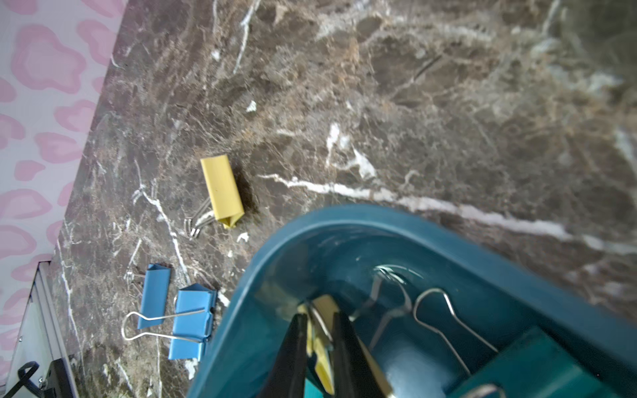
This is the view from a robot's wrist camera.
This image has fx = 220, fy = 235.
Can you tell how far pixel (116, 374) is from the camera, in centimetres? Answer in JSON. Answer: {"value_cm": 25.3}
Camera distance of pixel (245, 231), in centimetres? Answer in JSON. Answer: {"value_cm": 17.7}
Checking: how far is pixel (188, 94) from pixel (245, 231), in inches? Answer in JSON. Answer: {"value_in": 6.4}
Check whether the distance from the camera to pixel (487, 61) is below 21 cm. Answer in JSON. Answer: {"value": true}
